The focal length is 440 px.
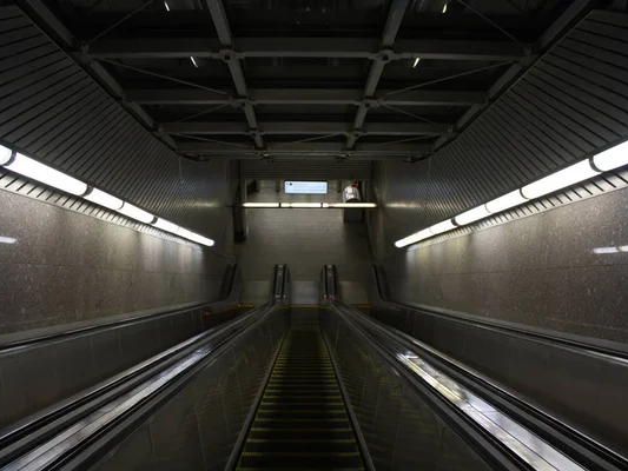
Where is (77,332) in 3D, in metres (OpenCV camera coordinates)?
(-2.82, 1.16, 5.14)

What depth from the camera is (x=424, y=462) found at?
2.06 meters

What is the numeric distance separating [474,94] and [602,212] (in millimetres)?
2284

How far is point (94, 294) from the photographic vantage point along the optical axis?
630cm

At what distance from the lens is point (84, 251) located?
606 cm

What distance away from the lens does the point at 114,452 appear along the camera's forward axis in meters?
1.58

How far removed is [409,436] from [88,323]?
516cm

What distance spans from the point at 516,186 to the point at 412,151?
328 centimetres

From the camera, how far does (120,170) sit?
639 cm

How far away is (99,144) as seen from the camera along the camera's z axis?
5658 millimetres

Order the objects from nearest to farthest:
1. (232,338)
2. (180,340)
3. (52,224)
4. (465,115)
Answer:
1. (232,338)
2. (52,224)
3. (465,115)
4. (180,340)

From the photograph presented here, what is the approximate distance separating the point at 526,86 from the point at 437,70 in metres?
1.22

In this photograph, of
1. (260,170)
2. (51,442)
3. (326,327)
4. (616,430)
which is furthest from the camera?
(260,170)

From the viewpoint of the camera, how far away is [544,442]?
5.75 ft

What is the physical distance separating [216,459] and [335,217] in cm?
1861

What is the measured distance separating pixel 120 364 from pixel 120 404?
14.0ft

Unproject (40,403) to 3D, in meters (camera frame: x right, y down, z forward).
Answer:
(-2.59, 1.59, 4.09)

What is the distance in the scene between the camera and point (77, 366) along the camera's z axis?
4806mm

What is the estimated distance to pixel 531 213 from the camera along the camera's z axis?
5.83 meters

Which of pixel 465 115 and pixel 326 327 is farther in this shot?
pixel 326 327

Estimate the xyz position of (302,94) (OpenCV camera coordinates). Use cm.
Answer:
(-16, -188, 583)

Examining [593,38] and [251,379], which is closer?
[593,38]
